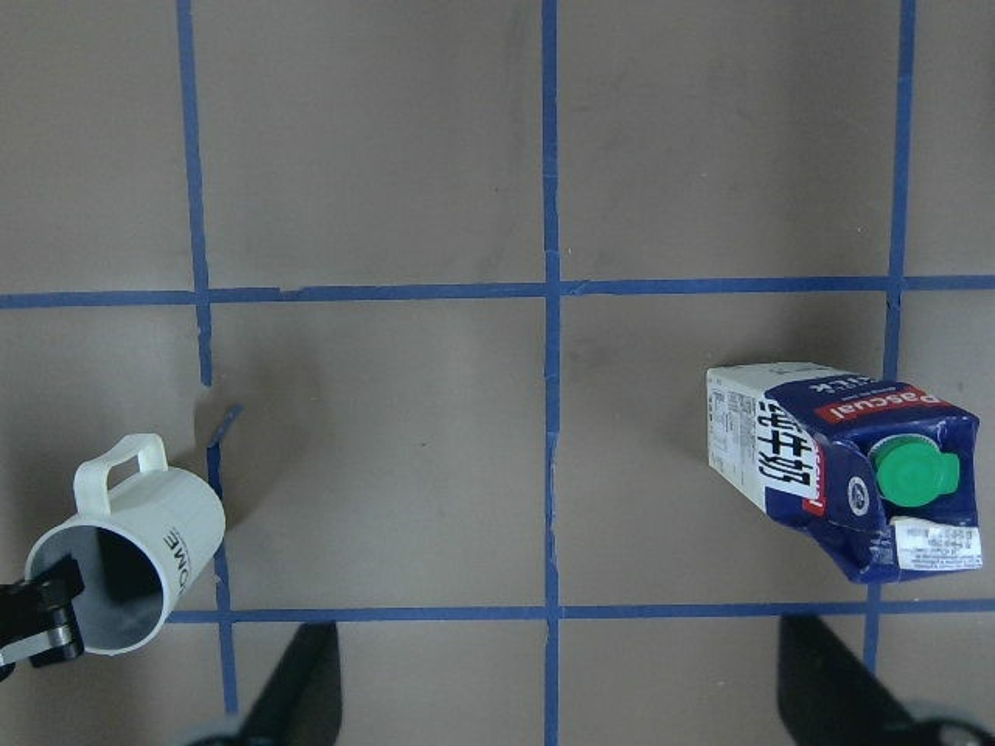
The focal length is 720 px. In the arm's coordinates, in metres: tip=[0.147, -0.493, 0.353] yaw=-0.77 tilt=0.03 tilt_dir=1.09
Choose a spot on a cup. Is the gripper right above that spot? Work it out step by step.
Cup: at (137, 536)
Spot straight below the gripper: (524, 414)
Gap right in the image ~ -0.226 m
Gap up in the image ~ -0.050 m
Image right, in the arm's axes = (cos(yaw), sin(yaw)) = (cos(-0.77), sin(-0.77)) = (0.718, -0.696)
Image up, in the arm's axes = (-sin(yaw), cos(yaw)) = (0.696, 0.718)
Move = gap right * image right + gap up * image up = -0.226 * (0.718, -0.696) + (-0.050) * (0.696, 0.718) = (-0.197, 0.121) m
New position = tip + move = (0.147, -0.493) + (-0.197, 0.121) = (-0.050, -0.372) m
Length of the move = sqrt((-0.197)**2 + 0.121**2) = 0.231 m
Lined up (within 0.02 m)? 0.231 >= 0.02, so no
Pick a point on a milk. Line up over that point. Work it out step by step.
Milk: at (840, 465)
Spot straight below the gripper: (524, 414)
Gap right in the image ~ 0.148 m
Gap up in the image ~ -0.005 m
Image right, in the arm's axes = (cos(yaw), sin(yaw)) = (cos(-0.77), sin(-0.77)) = (0.718, -0.696)
Image up, in the arm's axes = (-sin(yaw), cos(yaw)) = (0.696, 0.718)
Move = gap right * image right + gap up * image up = 0.148 * (0.718, -0.696) + (-0.005) * (0.696, 0.718) = (0.103, -0.107) m
New position = tip + move = (0.147, -0.493) + (0.103, -0.107) = (0.250, -0.600) m
Length of the move = sqrt(0.103**2 + (-0.107)**2) = 0.149 m
Lined up already (within 0.02 m)? 0.149 >= 0.02, so no
